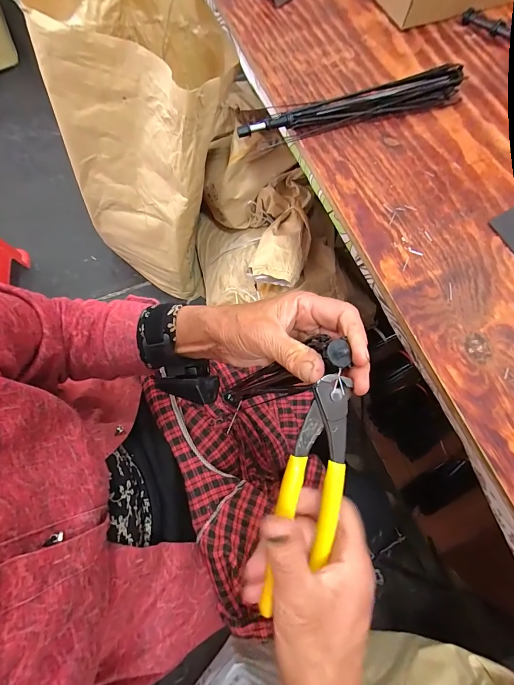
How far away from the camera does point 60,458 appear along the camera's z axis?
0.268 meters

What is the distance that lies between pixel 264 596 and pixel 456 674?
20.56 inches

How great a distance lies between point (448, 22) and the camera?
574 mm

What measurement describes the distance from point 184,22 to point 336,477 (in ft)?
3.273

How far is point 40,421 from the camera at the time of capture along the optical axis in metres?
0.255

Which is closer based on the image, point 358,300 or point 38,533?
point 38,533

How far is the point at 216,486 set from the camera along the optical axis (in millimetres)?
452

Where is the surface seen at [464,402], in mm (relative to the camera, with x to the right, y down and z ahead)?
(215, 63, 341)

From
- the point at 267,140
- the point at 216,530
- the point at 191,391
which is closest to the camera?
the point at 191,391

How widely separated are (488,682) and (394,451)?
61.5 cm

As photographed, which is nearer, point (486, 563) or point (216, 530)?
point (216, 530)

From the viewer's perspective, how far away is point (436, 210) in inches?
16.78

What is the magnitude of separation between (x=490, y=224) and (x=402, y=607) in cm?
107.0

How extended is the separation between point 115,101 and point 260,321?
27.61 inches

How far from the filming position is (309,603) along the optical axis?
0.637ft

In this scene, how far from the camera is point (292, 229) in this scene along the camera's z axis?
71.6 centimetres

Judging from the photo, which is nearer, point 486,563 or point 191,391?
point 191,391

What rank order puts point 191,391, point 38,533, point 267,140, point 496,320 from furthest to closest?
point 267,140 → point 496,320 → point 191,391 → point 38,533

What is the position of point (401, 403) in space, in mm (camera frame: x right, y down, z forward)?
(472, 199, 1072)

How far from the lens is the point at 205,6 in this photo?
0.688m

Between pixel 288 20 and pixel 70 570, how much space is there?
81.8 centimetres

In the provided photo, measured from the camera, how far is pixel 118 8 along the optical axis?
2.194ft

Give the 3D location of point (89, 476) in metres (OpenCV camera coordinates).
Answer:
(-0.143, 0.114, 0.281)
